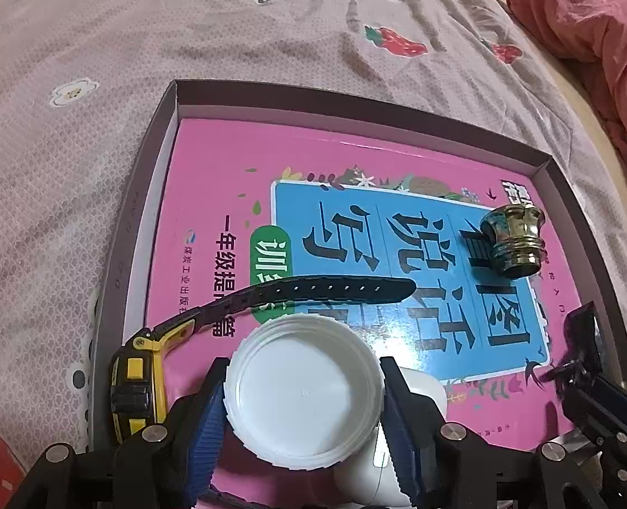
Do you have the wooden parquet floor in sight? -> no
What is the Euclidean distance between the surface at x=128, y=256 and the yellow-and-black rubber-strapped watch near x=140, y=386? -> around 0.059m
Please tell me the depth of the surface at x=466, y=303 as seen from the camera. -> around 0.176m
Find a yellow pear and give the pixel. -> no yellow pear visible
What's the depth to the round white plastic lid near x=302, y=392? -> around 0.103m
shallow grey cardboard box lid visible? -> yes
Is the surface at x=105, y=32 less than 0.52m from the camera? -> yes
